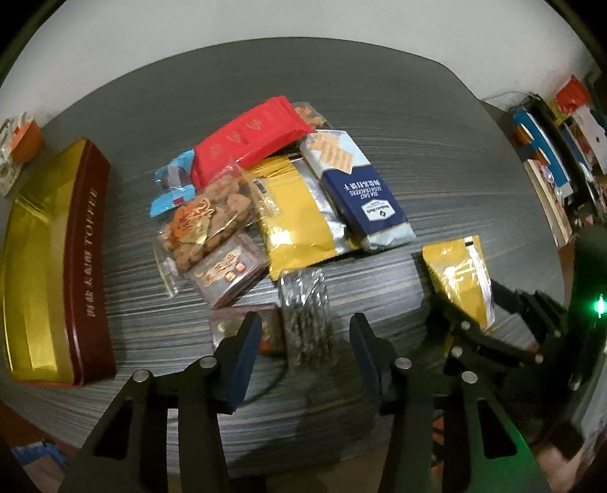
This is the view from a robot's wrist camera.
1. Should the blue wrapper be slid right or left to be centred horizontally, assuming the camera doesn't move?
right
2. Please state whether the silver foil packet at pixel (305, 315) is down or up from the red packet at pixel (246, 140) in the image frame.
down
3. For the larger yellow pouch to end up at the blue wrapper, does it shift right or left?
left
4. On screen, relative to the blue wrapper, is the small dark box at pixel (271, 328) up or down?
down
5. The silver foil packet at pixel (305, 315) narrower than 0.01 meters? Yes or no?
no
6. Horizontally in the photo, is the path from the small dark box at pixel (271, 328) to the blue wrapper to the right or to the left?
left
